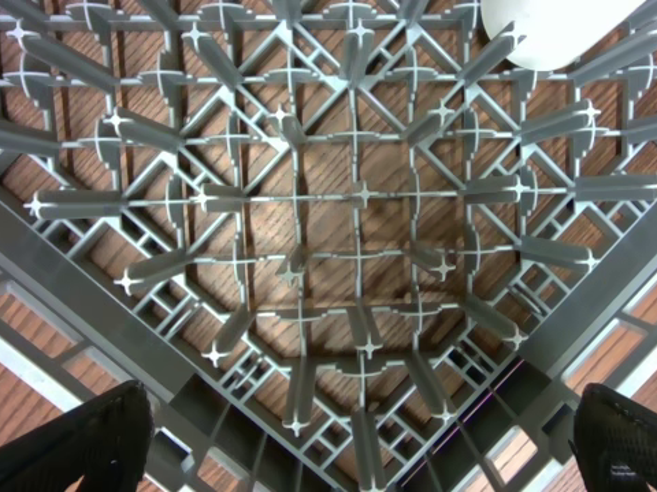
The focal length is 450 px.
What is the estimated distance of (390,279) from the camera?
300mm

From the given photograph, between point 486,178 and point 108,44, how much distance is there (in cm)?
24.3

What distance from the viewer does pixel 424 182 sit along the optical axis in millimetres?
291

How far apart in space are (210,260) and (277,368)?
0.271ft

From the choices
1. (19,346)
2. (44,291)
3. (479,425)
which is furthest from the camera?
(479,425)

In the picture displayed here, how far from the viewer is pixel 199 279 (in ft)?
0.987

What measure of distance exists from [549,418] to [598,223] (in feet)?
0.451

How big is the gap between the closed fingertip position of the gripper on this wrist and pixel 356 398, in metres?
0.224

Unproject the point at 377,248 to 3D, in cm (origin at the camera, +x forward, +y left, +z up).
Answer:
(29.8, -3.3, -0.1)

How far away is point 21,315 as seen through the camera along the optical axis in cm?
30.7

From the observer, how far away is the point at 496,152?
0.286 meters

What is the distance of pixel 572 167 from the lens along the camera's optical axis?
28.3 cm

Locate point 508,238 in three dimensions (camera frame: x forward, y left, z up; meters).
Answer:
(0.290, -0.121, 0.005)

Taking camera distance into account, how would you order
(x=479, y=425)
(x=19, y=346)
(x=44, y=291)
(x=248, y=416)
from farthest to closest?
1. (x=248, y=416)
2. (x=479, y=425)
3. (x=44, y=291)
4. (x=19, y=346)

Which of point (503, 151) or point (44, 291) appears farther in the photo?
point (503, 151)

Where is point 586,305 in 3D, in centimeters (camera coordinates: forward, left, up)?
(26.5, -16.1, -3.7)

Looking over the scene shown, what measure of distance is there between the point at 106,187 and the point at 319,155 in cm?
13.9

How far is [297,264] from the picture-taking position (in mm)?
266

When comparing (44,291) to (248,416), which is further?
(248,416)

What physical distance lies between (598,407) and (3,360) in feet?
0.756

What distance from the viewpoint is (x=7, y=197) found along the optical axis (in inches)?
11.46

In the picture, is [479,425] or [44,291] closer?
[44,291]

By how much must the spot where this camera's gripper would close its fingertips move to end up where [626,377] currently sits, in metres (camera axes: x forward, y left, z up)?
(0.114, -0.141, -0.031)

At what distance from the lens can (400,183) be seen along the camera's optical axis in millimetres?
292

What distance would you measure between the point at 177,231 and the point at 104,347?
0.078 metres

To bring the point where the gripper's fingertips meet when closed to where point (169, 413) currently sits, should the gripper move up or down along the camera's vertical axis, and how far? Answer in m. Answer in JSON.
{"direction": "down", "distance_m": 0.056}

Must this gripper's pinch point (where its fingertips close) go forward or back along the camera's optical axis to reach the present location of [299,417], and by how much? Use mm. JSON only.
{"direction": "forward", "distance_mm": 132}
